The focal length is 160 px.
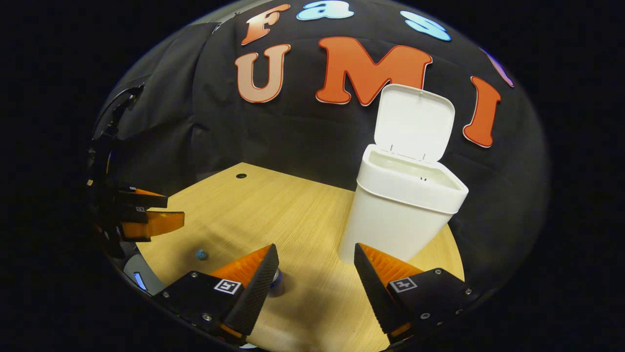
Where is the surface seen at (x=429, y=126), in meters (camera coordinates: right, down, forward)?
(0.284, -0.149, 0.282)

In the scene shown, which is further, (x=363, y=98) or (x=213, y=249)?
(x=363, y=98)

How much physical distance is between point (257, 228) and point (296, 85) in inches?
21.44

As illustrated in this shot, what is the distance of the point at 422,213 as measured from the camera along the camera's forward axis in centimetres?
19.4

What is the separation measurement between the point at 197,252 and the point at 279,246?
0.225 m

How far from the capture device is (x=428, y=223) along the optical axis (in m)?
0.194

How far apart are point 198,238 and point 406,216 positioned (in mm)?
492

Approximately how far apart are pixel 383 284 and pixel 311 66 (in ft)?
1.971

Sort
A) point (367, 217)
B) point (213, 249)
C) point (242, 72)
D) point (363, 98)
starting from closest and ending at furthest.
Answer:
1. point (367, 217)
2. point (213, 249)
3. point (363, 98)
4. point (242, 72)

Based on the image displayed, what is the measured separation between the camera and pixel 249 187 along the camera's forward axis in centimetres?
59.0

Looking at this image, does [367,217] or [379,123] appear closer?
[367,217]

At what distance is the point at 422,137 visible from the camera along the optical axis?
0.306m

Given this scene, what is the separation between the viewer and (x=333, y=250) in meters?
0.368

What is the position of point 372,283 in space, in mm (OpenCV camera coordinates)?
(42, 85, 82)

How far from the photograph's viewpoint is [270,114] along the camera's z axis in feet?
1.875

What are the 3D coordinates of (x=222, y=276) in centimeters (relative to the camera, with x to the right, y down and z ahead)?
(-6.5, 7.8, 7.6)

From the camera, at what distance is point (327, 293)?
0.814ft

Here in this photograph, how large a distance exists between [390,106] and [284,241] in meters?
0.477

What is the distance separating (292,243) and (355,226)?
0.192 m

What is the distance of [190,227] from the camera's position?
339 millimetres

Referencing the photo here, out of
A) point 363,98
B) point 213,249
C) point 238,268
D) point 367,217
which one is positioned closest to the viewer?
point 238,268

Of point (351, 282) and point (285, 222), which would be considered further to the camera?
point (285, 222)

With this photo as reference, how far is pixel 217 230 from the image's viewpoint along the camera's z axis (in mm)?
360
